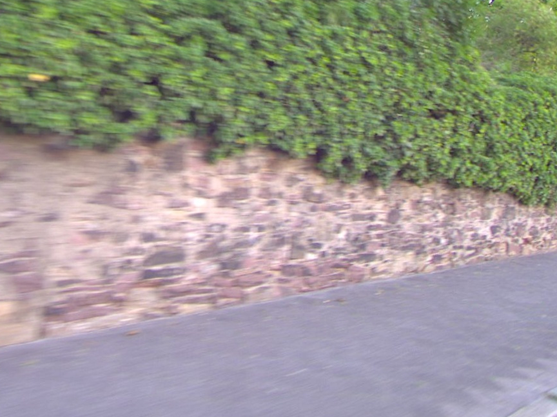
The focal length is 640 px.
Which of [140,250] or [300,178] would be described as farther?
[300,178]

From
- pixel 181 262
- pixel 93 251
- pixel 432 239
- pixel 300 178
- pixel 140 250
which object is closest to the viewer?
pixel 93 251

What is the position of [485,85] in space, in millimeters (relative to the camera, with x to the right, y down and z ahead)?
(2858, -1707, 9873)

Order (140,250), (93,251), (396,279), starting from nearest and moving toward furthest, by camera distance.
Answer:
(93,251)
(140,250)
(396,279)

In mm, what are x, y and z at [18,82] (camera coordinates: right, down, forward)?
(-1898, -892, 4412)

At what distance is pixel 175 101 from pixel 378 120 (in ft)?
10.6

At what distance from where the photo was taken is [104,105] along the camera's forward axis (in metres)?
4.98

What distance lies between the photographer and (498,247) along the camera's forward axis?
1148cm

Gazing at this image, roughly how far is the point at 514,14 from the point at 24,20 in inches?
497

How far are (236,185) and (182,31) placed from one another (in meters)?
1.68

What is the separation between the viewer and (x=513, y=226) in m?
11.8

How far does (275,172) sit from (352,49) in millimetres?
1590

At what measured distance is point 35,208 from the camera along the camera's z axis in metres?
4.64

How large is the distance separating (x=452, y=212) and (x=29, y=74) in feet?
24.0

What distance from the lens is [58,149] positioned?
4.79 m

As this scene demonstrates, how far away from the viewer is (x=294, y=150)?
271 inches

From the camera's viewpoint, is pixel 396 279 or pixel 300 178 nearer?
pixel 300 178

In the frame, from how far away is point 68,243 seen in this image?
4.90 metres

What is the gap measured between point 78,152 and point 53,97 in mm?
609

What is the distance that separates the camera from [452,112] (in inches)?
365

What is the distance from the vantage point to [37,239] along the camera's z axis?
4.70 metres

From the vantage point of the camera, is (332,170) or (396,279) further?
(396,279)

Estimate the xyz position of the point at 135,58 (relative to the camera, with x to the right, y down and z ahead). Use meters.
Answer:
(-1.14, -1.17, 5.00)
